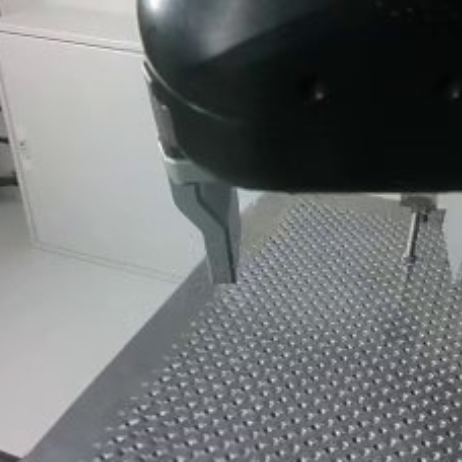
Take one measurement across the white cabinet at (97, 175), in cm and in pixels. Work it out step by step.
True size ≈ 75.8 cm
Edges: (47, 11), (125, 267)
Size in the image = √((125 - 47)² + (267 - 11)²) = 268 px
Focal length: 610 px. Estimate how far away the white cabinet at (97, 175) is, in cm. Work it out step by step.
Distance from the camera = focal length · true size / size in the image = 610 · 75.8 / 268 = 172.5 cm
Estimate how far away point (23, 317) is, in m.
1.758
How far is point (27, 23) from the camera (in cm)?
161.7
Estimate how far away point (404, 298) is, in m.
0.754
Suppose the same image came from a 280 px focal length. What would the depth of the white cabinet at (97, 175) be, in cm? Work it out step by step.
Distance from the camera = focal length · true size / size in the image = 280 · 75.8 / 268 = 79.2 cm
